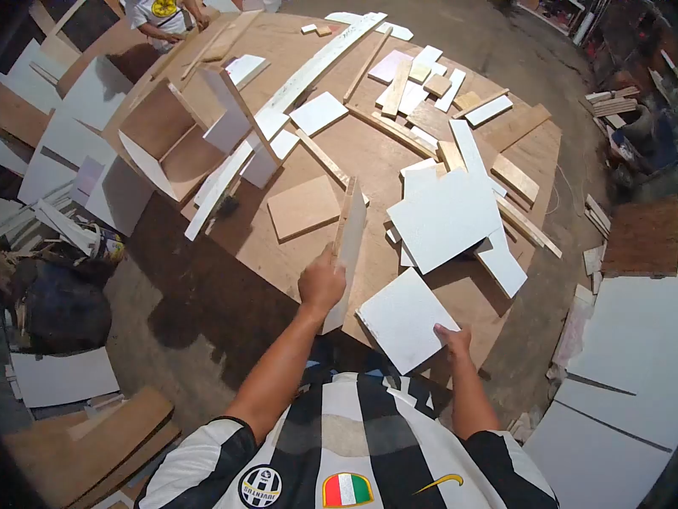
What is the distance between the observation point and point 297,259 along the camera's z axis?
80.9cm

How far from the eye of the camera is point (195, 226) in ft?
2.616

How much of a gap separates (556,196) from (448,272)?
153.0 centimetres

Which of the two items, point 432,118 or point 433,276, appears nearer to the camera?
point 433,276

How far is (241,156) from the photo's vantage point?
2.714ft

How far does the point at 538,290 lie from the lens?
144.4 centimetres

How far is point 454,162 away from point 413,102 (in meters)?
0.291

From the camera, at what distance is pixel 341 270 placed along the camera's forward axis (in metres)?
0.536

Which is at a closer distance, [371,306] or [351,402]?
[351,402]

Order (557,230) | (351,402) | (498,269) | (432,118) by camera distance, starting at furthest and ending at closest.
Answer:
(557,230)
(432,118)
(498,269)
(351,402)

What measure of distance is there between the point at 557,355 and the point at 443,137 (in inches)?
64.85

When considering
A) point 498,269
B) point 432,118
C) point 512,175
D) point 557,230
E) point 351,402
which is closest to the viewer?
point 351,402

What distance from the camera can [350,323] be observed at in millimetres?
745

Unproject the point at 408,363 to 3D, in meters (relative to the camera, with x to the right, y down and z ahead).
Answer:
(0.191, 0.306, 0.664)

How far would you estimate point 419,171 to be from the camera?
73.6cm

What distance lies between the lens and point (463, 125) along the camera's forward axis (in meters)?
0.786

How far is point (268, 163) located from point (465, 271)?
0.727 m

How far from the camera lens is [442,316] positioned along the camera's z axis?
65.3 centimetres

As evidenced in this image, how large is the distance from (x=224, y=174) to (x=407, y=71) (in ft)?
2.657

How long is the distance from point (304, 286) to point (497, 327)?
0.616 metres

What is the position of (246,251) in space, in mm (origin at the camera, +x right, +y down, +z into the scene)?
(-307, -9, 828)

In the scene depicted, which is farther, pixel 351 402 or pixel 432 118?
pixel 432 118

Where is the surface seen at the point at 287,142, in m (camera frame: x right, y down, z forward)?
(-0.184, -0.389, 0.839)
